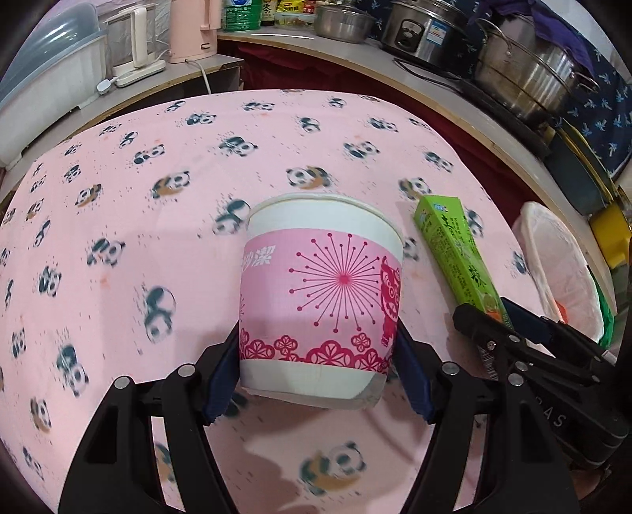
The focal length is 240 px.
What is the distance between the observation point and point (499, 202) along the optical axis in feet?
1.21

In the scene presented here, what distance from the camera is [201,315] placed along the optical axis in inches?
4.87

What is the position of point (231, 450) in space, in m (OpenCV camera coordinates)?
(-0.044, 0.099, 0.089)

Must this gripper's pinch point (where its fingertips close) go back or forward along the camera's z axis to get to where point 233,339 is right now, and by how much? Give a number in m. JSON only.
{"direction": "back", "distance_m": 0.036}

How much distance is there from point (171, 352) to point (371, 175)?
0.21 m

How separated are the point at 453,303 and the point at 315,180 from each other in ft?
0.47

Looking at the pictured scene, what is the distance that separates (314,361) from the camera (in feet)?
0.25

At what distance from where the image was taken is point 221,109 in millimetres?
238

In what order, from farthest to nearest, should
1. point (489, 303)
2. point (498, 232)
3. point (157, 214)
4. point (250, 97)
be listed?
1. point (250, 97)
2. point (498, 232)
3. point (157, 214)
4. point (489, 303)

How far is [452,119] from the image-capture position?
0.31 m

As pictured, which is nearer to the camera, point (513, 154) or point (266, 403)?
point (266, 403)

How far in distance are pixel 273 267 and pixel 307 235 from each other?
0.02m

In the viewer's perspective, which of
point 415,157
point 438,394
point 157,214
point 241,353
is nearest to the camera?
point 438,394

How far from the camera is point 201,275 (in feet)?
0.45

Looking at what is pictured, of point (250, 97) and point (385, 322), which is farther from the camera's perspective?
point (250, 97)

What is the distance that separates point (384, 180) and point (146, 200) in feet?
0.68

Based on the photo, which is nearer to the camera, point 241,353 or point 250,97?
point 241,353

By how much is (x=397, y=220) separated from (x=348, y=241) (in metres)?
0.10

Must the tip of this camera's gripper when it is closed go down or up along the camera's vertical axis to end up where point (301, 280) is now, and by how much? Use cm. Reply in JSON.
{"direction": "up", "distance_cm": 2.6}

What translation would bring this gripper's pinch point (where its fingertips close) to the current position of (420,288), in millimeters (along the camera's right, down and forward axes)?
(72, -12, 26)

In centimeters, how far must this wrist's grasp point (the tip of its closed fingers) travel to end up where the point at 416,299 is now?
7.1

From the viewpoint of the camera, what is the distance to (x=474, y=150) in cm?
33.1

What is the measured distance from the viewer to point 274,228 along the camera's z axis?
102mm

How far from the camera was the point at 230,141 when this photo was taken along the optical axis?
0.20 m

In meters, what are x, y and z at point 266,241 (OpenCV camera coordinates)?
(-0.021, -0.006, 0.101)

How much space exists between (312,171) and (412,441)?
211 mm

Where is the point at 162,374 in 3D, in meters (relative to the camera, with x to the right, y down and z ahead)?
(-0.084, 0.064, 0.101)
